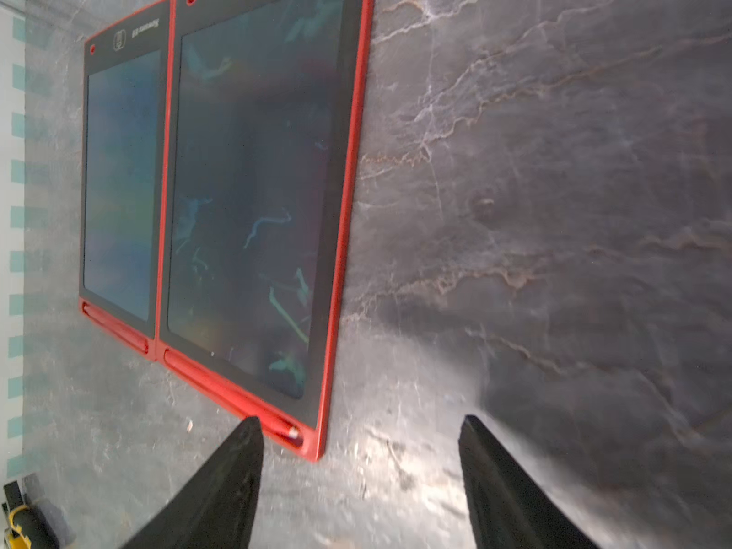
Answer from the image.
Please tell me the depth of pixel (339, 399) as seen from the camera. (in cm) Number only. 13.4
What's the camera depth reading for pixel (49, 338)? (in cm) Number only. 34.0
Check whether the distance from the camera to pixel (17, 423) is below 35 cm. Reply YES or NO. NO
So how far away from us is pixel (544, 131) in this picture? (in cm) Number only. 9.1
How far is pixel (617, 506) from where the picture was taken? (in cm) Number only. 8.6
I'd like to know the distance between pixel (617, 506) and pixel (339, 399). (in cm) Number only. 9.4
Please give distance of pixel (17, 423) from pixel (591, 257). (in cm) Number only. 74.0
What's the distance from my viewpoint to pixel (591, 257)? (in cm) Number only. 8.6
